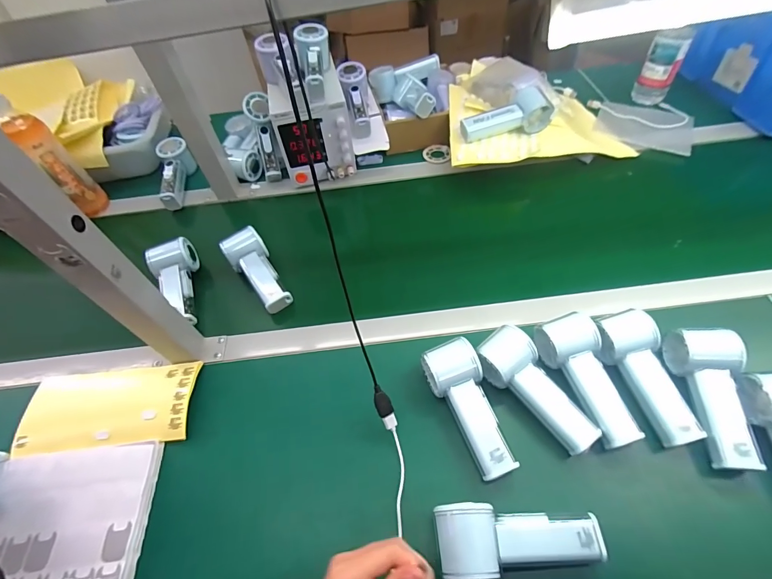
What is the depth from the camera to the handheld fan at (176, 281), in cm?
57.9
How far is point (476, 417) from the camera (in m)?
0.40
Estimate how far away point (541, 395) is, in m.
0.41
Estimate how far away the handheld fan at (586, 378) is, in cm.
43.6
